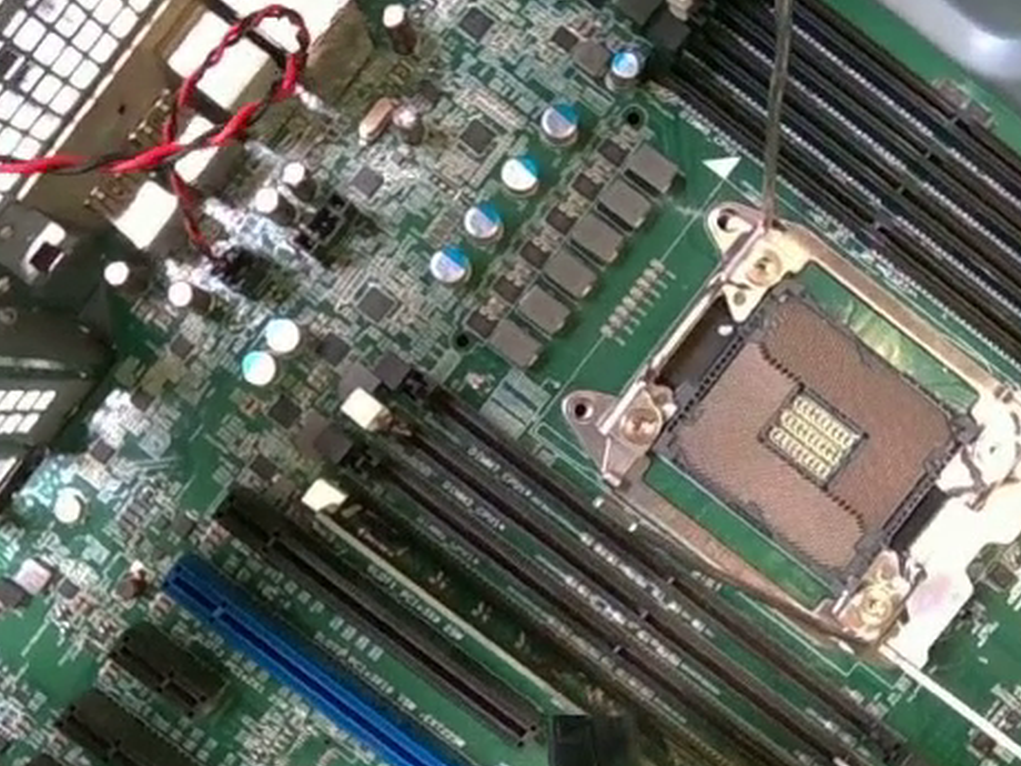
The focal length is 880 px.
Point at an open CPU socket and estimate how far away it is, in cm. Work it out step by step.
Pixel: (804, 431)
Edges: (718, 566), (915, 308)
Size in pixels = √((915 − 718)² + (566 − 308)²) = 325 px
True size ≈ 7.7 cm
Distance from the camera = focal length × true size / size in pixels = 880 × 7.7 / 325 = 20.8 cm
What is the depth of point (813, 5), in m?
0.201
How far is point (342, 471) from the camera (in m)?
0.205
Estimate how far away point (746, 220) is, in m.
0.209
